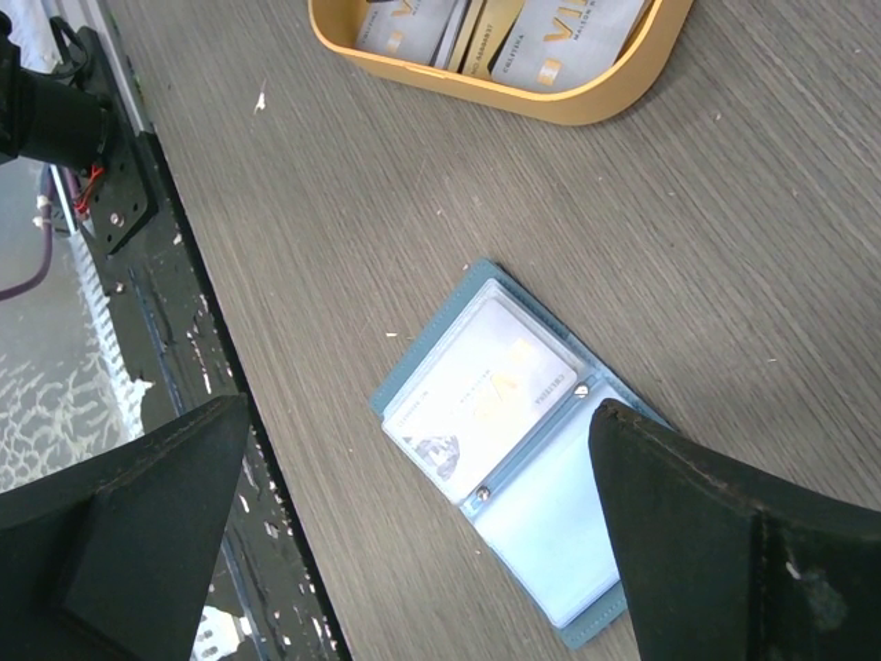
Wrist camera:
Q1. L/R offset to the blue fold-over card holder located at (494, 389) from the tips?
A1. Right 3.6 cm.

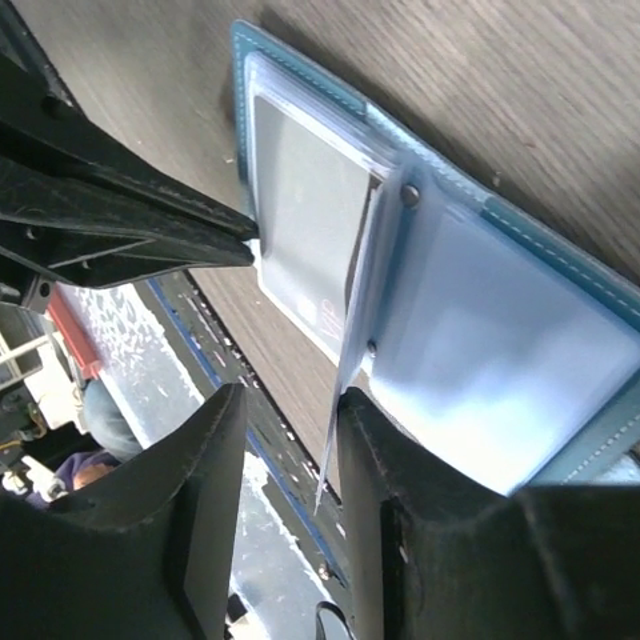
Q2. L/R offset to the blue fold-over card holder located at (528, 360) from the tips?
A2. Right 5.9 cm.

